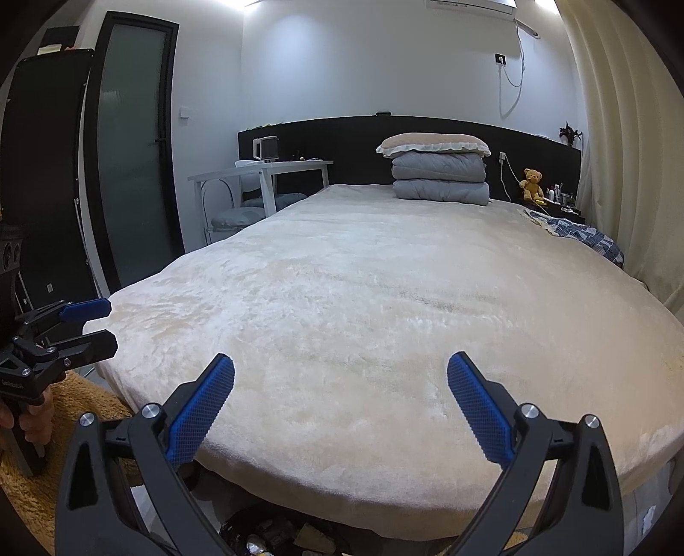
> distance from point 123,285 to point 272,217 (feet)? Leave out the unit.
3.8
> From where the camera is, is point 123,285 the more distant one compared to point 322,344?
Yes.
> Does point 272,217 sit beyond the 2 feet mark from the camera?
Yes.
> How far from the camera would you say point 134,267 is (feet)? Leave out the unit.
4.4
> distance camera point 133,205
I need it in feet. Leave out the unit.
4.0
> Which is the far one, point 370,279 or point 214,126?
point 214,126
